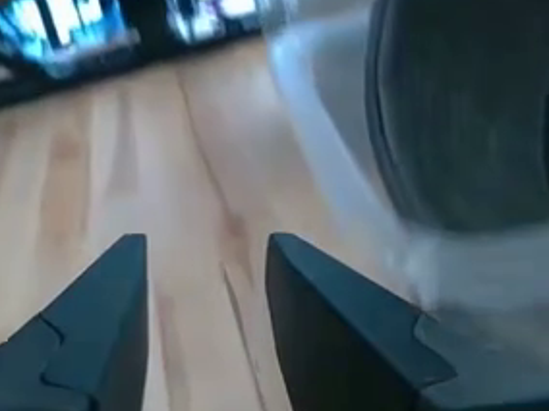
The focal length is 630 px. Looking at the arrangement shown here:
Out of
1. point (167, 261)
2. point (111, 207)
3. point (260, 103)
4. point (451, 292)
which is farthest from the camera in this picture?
point (260, 103)

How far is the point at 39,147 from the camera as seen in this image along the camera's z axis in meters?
0.598

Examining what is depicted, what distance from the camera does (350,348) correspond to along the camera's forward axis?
3.01 inches

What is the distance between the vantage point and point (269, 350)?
33.9 centimetres

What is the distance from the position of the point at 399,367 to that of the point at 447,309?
0.087 metres

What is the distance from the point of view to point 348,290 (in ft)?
0.283

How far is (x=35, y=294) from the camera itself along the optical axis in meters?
0.406

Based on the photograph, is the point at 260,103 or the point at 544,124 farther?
the point at 260,103

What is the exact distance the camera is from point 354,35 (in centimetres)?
29.1

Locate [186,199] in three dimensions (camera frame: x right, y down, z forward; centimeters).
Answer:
(-6.8, -0.5, 47.4)

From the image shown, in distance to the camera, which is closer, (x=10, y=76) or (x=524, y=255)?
(x=524, y=255)

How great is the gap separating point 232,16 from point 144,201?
1.180 feet

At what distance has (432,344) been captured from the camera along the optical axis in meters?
0.073

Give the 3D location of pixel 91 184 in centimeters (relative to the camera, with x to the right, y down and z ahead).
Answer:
(-15.6, -1.8, 51.9)

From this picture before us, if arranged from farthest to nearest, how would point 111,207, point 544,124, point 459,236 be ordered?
point 111,207 → point 544,124 → point 459,236

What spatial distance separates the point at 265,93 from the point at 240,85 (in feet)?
0.123

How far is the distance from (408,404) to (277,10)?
37.1cm

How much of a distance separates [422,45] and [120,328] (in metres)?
0.126

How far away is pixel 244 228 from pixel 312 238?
4.8 centimetres

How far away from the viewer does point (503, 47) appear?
18.7 cm

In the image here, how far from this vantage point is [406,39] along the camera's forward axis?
0.539ft

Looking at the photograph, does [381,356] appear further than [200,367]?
No

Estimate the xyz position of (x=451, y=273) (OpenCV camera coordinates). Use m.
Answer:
(0.038, 0.014, 0.148)
